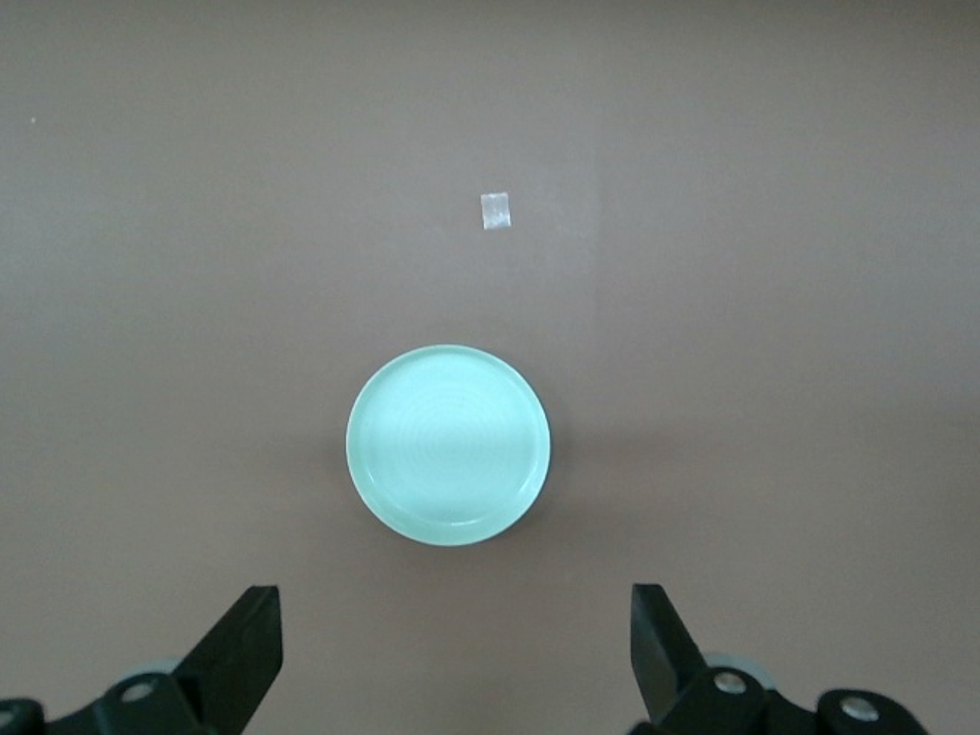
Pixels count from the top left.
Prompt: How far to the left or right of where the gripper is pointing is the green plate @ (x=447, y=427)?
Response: Looks like 1.3 inches left.

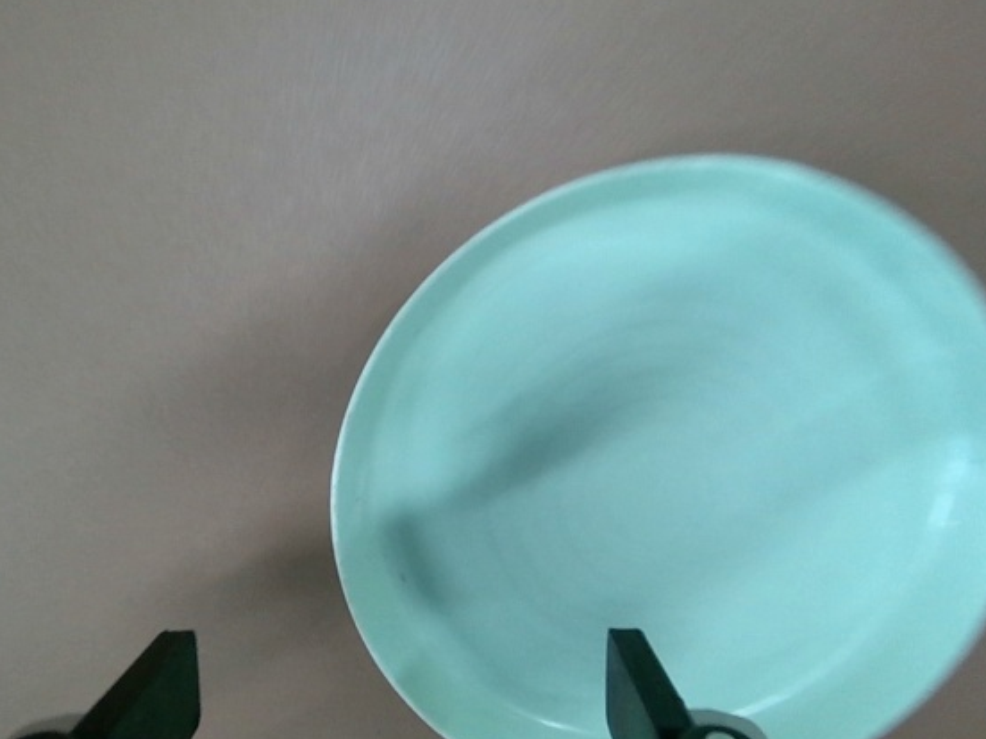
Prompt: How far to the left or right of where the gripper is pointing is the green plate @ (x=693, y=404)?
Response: Looks like 3.1 inches right.

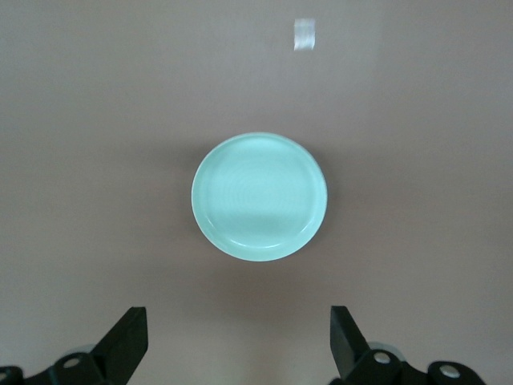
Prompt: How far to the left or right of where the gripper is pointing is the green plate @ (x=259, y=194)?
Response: Looks like 0.4 inches right.

